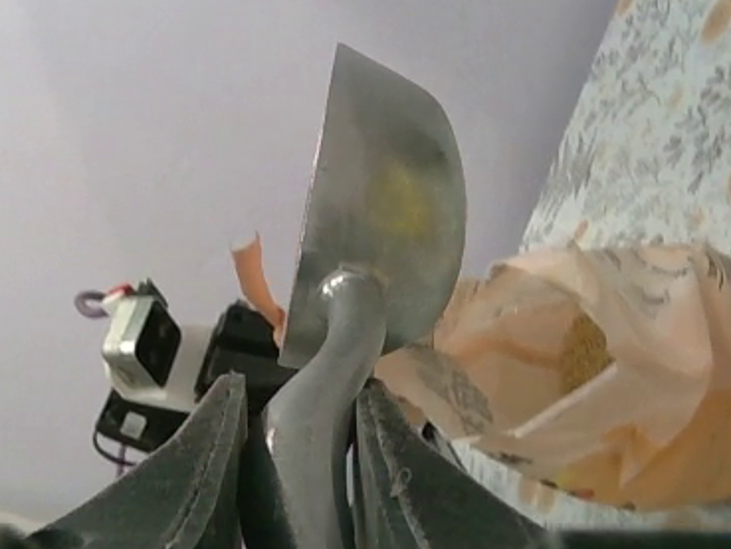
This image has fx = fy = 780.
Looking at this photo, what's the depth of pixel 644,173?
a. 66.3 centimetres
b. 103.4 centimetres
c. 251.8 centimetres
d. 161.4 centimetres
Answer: a. 66.3 centimetres
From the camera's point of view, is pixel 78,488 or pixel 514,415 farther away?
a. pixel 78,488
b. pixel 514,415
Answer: a. pixel 78,488
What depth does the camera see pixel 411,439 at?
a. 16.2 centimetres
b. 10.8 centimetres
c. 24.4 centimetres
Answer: b. 10.8 centimetres
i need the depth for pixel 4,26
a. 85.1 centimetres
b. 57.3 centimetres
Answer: a. 85.1 centimetres
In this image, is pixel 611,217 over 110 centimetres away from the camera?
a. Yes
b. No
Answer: b. No
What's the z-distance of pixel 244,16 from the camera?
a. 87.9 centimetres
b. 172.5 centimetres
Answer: a. 87.9 centimetres
